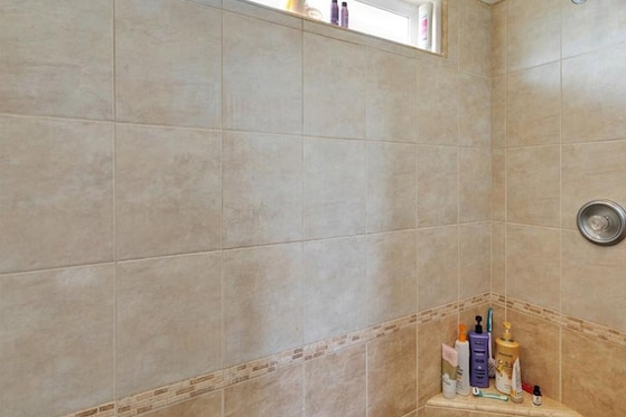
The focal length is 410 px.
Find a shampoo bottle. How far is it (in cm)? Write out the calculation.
Pixel: (505, 359)
Edges: (504, 392), (507, 321)
Size in the image = √((507 - 504)² + (392 - 321)²) = 71 px
Real size ≈ 22.7 cm
Depth = focal length × real size / size in the image = 410 × 22.7 / 71 = 131.1 cm
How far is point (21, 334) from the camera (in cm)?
77.0
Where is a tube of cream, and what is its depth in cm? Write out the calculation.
Pixel: (449, 371)
Edges: (448, 346), (449, 398)
Size in the image = √((449 - 448)² + (398 - 346)²) = 52 px
Real size ≈ 16.4 cm
Depth = focal length × real size / size in the image = 410 × 16.4 / 52 = 129.3 cm
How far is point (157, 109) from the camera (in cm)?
86.9
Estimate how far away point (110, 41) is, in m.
0.830
